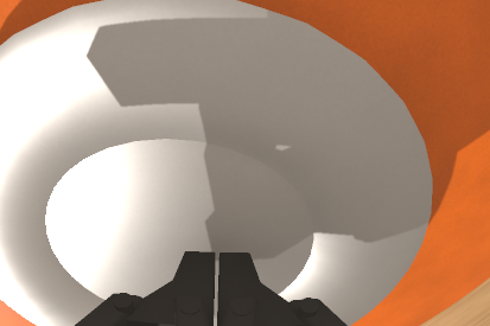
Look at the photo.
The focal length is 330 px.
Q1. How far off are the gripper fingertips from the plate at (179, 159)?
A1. Distance from the fingertips to the plate: 3.8 cm.

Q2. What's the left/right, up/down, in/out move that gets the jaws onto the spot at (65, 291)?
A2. For the tool tip to get to the spot at (65, 291), move it 5.6 cm left, 1.9 cm down and 0.6 cm forward.

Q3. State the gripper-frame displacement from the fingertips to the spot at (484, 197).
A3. My fingers reach the spot at (484, 197) once I move 10.1 cm right, 1.8 cm up and 1.4 cm forward.

